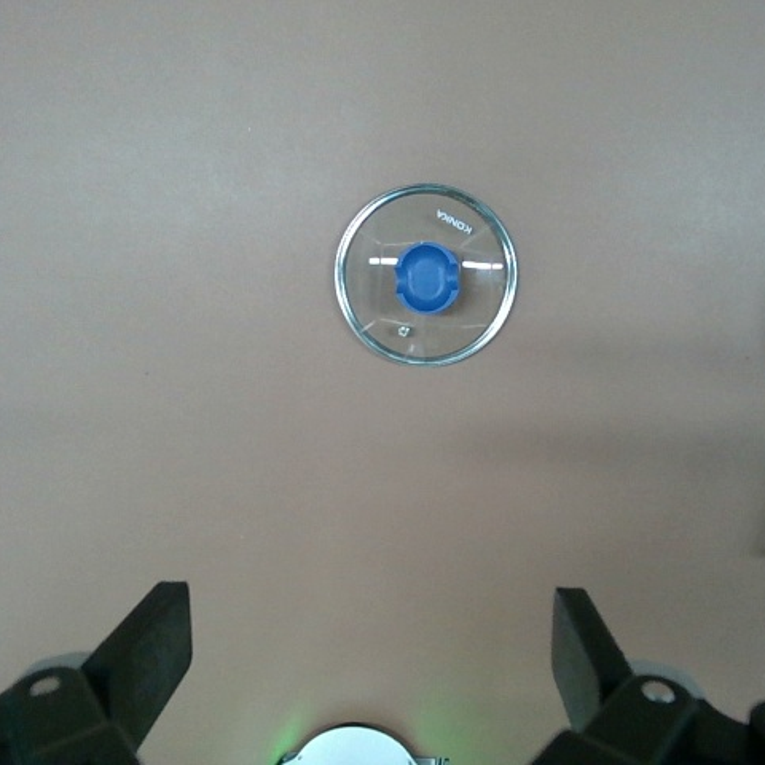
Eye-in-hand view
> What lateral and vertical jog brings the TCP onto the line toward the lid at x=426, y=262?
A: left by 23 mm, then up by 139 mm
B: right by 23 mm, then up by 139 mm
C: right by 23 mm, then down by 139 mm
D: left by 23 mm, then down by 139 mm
B
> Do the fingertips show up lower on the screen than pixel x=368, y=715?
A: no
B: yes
A
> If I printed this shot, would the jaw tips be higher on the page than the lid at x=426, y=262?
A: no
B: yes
A
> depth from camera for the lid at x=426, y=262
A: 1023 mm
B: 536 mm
B
